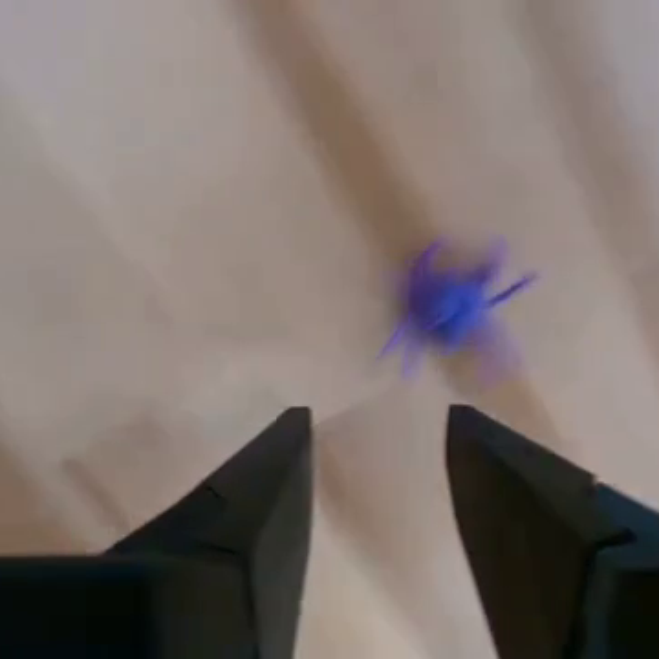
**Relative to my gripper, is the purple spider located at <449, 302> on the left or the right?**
From what I can see, right.

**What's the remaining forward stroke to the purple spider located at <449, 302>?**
I'd say 0.027 m.

